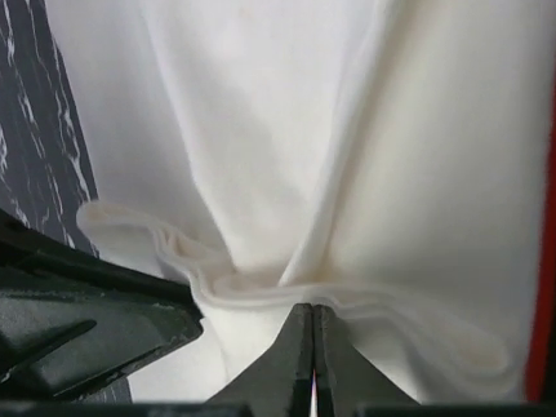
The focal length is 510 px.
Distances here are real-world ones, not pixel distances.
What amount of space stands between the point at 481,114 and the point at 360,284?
5.7 centimetres

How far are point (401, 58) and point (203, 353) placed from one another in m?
0.18

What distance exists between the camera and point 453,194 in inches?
4.45

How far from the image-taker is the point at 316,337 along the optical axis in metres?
0.12

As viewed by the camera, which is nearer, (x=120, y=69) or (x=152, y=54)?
(x=152, y=54)

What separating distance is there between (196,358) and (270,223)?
0.12 metres

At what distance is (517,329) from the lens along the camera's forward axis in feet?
0.38

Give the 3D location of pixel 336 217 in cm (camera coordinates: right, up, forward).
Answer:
(1.6, -0.3, 13.8)

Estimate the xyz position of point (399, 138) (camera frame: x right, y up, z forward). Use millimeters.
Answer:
(29, 16, 118)

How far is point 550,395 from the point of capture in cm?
12.1

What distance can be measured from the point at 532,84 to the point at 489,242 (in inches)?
1.43

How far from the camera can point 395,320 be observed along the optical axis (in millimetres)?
129

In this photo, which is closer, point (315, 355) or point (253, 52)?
point (315, 355)

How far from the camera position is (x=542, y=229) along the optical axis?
10.6 centimetres

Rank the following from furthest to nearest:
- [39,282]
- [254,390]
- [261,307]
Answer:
[39,282] > [261,307] > [254,390]

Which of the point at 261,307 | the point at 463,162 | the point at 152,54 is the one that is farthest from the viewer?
the point at 152,54

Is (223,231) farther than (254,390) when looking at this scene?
Yes

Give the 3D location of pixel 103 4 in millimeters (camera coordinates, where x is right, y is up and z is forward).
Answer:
(-72, 84, 222)

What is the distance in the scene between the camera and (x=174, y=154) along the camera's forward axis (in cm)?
21.6

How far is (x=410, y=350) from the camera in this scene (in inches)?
5.08

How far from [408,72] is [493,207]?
0.04m

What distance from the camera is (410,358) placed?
0.13 meters

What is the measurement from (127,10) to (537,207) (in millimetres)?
174
